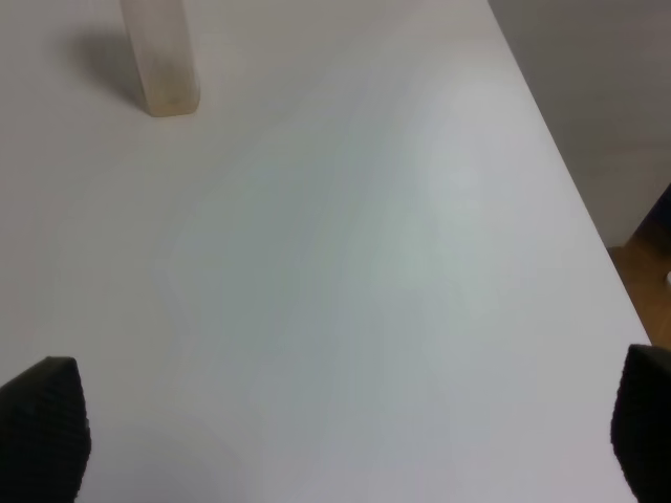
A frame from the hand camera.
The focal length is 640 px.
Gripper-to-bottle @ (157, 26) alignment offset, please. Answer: 11.5 centimetres to the left / 4.6 centimetres up
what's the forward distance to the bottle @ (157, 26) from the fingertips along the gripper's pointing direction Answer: 37.4 centimetres
